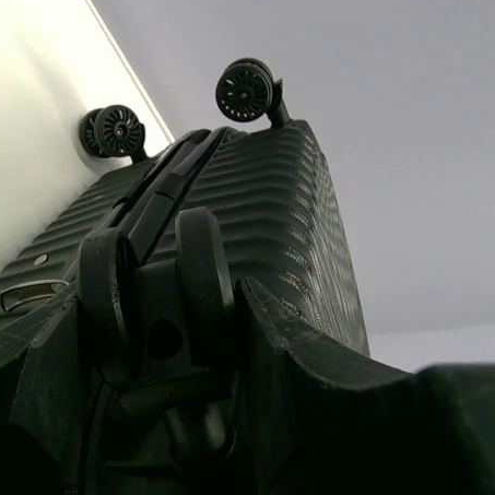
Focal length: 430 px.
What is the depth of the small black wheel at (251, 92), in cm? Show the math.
Actual span ≈ 5.4 cm
Endpoints: (215, 92), (271, 92)
Span in pixels = 271 - 215 = 56 px
Distance from the camera = focal length × actual span / span in pixels = 430 × 5.4 / 56 = 41.5 cm
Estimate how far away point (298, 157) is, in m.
0.313
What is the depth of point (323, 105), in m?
0.598
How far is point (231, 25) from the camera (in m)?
0.539
